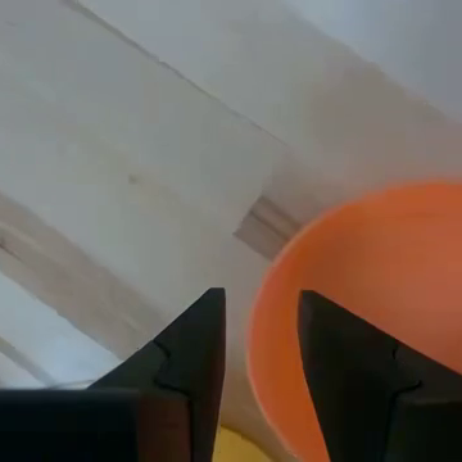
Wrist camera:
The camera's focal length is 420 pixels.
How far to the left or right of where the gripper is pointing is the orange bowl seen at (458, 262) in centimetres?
It's 8.2 cm right.
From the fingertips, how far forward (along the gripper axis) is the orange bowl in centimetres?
It's 5.6 cm.
